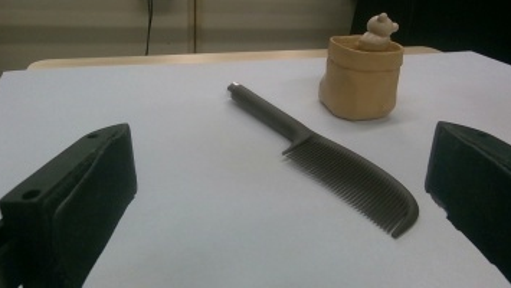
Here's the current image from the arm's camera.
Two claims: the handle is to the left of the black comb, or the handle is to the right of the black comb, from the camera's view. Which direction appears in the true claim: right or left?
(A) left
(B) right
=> A
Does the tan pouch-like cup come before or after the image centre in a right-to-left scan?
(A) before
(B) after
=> A
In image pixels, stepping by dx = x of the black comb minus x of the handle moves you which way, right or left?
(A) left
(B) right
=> B
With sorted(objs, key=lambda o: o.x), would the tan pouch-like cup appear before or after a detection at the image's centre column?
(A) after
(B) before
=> A
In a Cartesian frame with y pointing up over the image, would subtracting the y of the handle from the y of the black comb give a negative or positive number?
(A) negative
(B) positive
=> A
